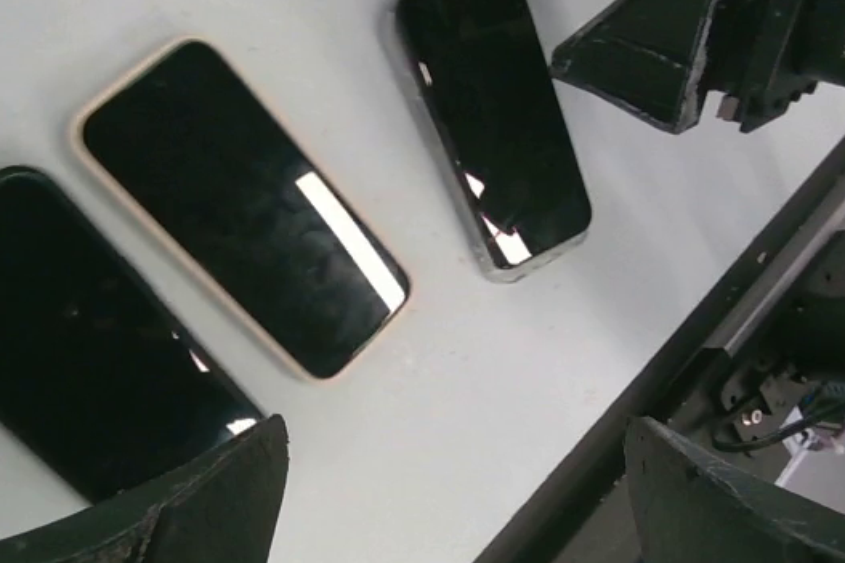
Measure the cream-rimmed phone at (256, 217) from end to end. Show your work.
True size ≈ 14.9 cm
Edge pixels: (125, 76), (371, 340)
Apparent size = √((371 − 125)² + (340 − 76)²) = 361 px
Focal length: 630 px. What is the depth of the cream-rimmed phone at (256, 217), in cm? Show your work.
Distance = focal length × true size / apparent size = 630 × 14.9 / 361 = 26.0 cm
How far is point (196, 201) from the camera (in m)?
0.262
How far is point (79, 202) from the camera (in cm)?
24.9
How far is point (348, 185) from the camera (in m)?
0.305
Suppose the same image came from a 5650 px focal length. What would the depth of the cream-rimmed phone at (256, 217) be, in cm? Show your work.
Distance = focal length × true size / apparent size = 5650 × 14.9 / 361 = 233.2 cm
